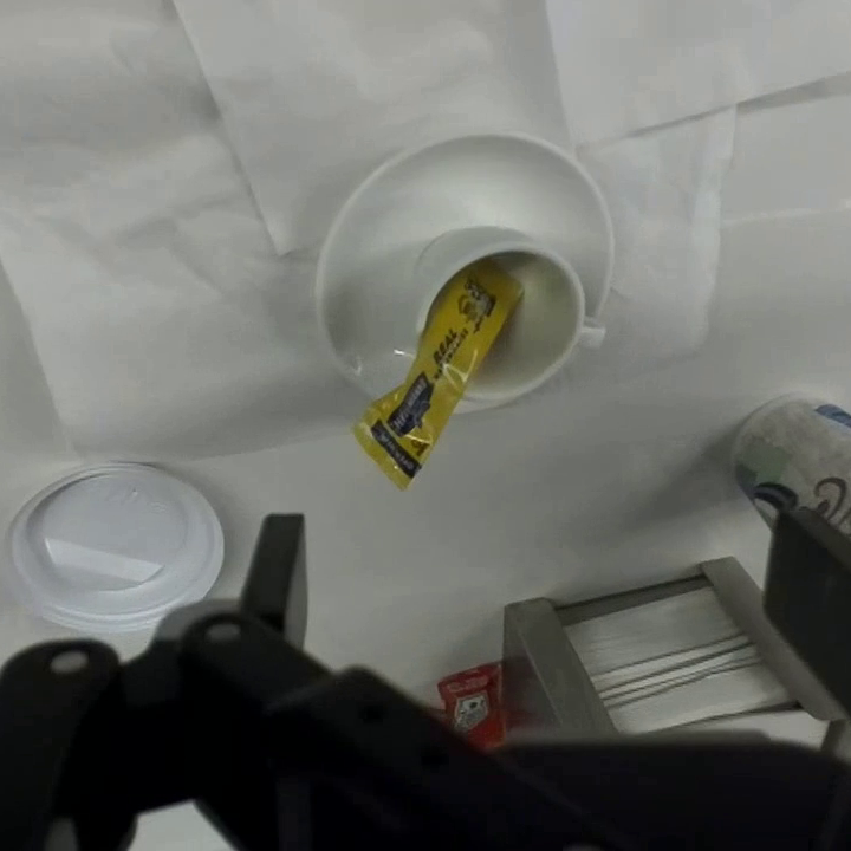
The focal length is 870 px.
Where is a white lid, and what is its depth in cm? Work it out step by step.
Position in the image: (118, 527)
Edge pixels: (12, 547), (222, 547)
Apparent size = 222 − 12 = 210 px
True size ≈ 9.1 cm
Depth = focal length × true size / apparent size = 870 × 9.1 / 210 = 37.7 cm
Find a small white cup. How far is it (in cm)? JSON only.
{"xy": [549, 326], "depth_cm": 32.9}
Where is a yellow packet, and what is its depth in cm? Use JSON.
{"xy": [402, 423], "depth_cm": 28.9}
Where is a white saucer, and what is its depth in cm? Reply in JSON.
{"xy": [471, 181], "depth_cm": 32.3}
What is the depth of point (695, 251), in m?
0.371
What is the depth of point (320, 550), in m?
0.426
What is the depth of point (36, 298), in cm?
32.0
